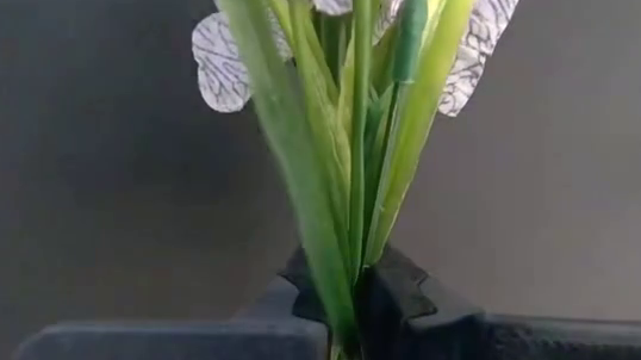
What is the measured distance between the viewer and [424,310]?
0.206ft

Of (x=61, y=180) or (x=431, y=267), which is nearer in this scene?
(x=61, y=180)

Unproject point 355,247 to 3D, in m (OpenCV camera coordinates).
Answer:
(0.008, 0.015, 0.087)

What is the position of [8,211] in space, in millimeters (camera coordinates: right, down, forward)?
(-107, 11, 127)

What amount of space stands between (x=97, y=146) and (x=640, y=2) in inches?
10.37

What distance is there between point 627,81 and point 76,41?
26.1cm

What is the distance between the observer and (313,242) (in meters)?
0.080

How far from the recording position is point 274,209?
16.0 cm

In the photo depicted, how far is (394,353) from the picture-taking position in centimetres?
6.3

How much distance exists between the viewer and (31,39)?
11.7cm

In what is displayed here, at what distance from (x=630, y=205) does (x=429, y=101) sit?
23.1 cm

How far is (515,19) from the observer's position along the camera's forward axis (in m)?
0.177

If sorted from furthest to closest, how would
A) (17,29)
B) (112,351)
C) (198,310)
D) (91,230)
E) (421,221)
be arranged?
(421,221) → (198,310) → (91,230) → (17,29) → (112,351)

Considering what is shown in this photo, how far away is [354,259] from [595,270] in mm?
233

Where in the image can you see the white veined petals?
(222, 63)

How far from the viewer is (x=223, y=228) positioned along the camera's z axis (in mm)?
155

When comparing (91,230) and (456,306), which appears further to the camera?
(91,230)

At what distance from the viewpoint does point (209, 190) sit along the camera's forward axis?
0.149 m
